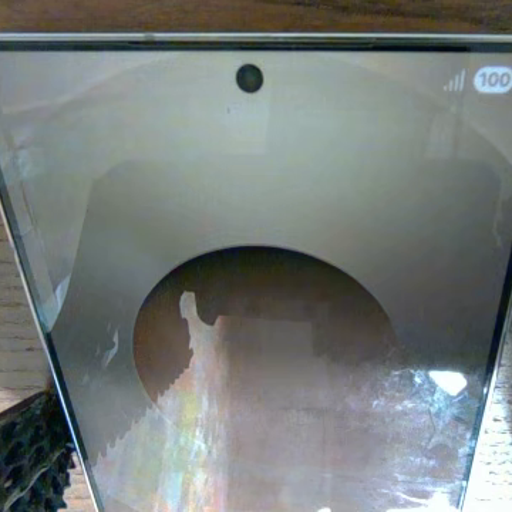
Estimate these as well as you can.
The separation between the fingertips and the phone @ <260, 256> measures 4 cm.
